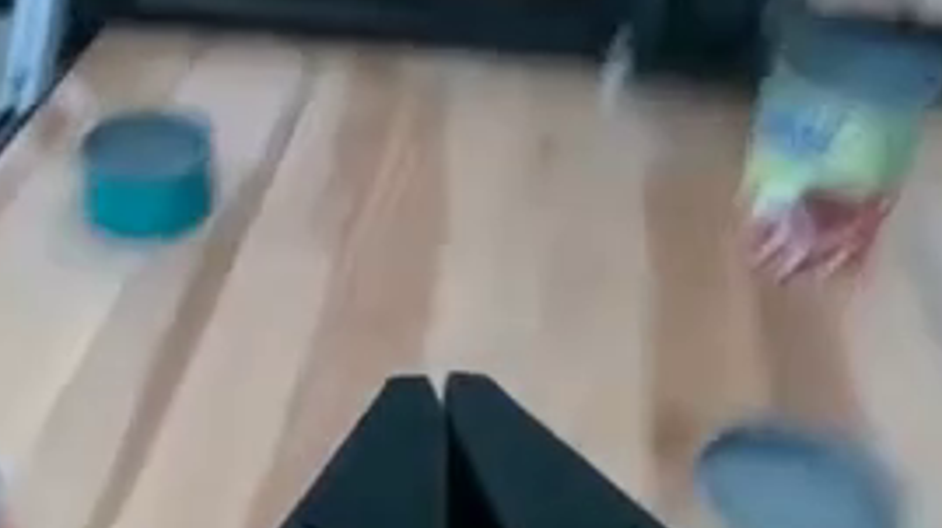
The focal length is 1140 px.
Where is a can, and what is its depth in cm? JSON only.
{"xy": [856, 78], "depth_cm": 45.2}
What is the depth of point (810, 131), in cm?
45.9
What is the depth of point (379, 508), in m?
0.076
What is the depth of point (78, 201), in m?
0.552
